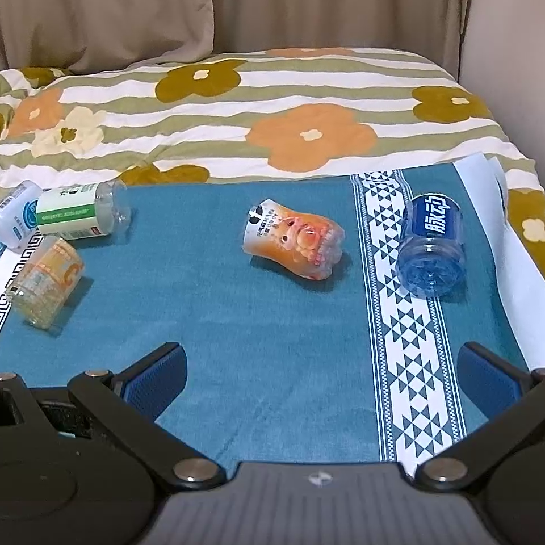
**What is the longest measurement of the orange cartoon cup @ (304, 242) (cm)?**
9.4 centimeters

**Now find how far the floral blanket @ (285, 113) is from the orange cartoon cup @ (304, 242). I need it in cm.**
71.2 centimeters

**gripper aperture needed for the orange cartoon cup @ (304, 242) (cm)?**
5.2 centimeters

